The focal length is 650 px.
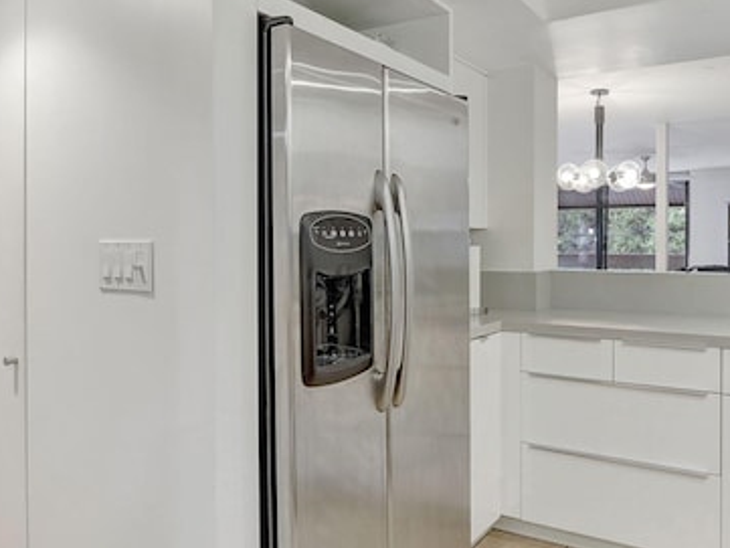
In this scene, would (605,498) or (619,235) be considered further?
(619,235)

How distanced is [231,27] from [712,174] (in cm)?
871

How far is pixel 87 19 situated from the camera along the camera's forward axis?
172cm

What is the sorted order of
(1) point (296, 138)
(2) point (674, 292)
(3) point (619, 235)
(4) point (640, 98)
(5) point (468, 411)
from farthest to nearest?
(3) point (619, 235) → (4) point (640, 98) → (2) point (674, 292) → (5) point (468, 411) → (1) point (296, 138)

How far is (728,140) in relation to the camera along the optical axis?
20.4 feet

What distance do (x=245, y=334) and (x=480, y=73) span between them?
81.0 inches

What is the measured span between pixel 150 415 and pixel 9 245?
0.73 meters

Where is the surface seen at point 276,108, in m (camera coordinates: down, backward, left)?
(-0.38, -1.52, 0.19)

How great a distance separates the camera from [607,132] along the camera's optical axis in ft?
19.5

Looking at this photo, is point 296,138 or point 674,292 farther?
point 674,292

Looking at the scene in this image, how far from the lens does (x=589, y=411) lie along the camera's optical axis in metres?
2.38

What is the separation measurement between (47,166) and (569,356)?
1.82 meters

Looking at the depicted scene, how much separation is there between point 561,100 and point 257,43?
3457mm

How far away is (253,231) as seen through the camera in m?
1.56

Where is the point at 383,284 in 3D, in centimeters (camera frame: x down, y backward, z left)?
(3, -177, -6)

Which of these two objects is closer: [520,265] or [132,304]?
[132,304]

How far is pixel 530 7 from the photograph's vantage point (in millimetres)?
2304

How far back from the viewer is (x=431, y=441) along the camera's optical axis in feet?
6.63

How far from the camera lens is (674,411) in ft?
7.18

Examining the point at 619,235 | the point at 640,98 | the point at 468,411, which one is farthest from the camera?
the point at 619,235

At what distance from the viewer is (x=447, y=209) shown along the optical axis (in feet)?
6.78

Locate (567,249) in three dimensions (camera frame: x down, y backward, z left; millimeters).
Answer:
(-388, -9955, -3221)

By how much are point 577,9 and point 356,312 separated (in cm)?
148
